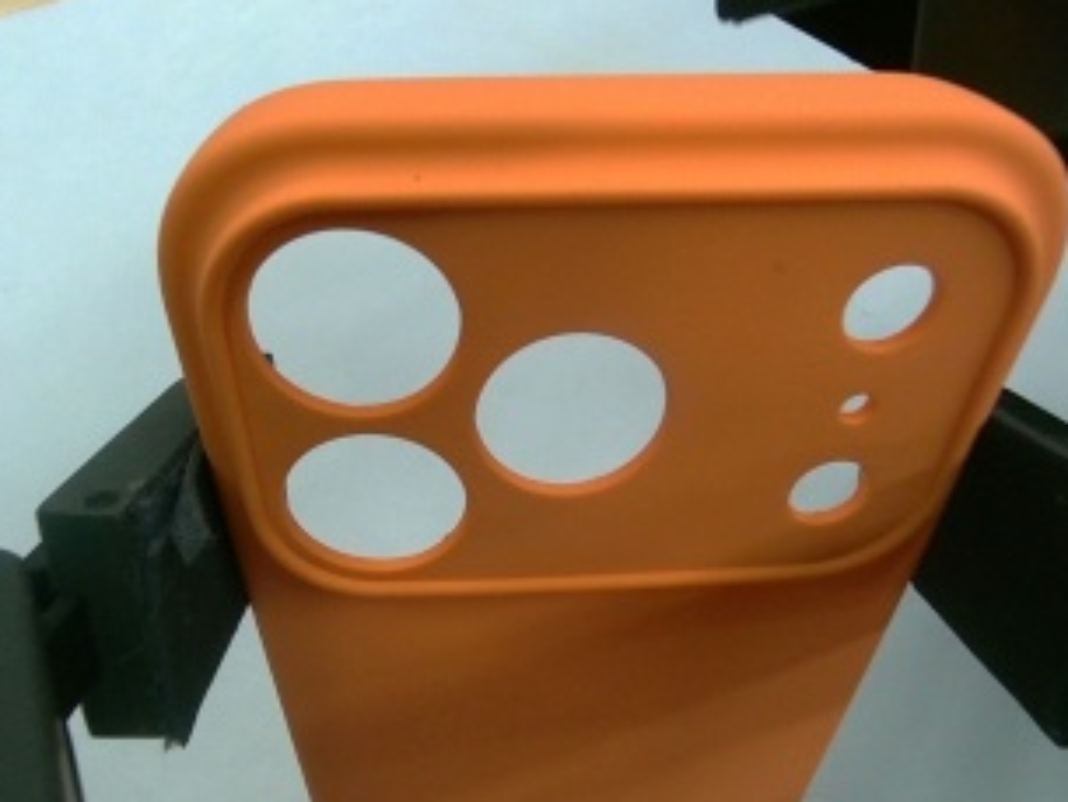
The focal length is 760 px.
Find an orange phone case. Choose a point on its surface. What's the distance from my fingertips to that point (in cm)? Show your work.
Where the fingertips would meet: at (562, 432), depth ≈ 11.2 cm
Orange phone case: at (604, 656), depth ≈ 8.2 cm
Forward = object depth − fingertip depth = 8.2 − 11.2 = -3.0 cm
Right of the fingertips ≈ 0.2 cm
Down from the fingertips ≈ 2.3 cm
Straight-line distance = √(forward² + right² + down²) = √((-3.0)² + 0.2² + 2.3²) = 3.8 cm
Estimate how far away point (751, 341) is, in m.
0.063
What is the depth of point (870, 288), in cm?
31.3
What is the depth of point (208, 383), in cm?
6.5
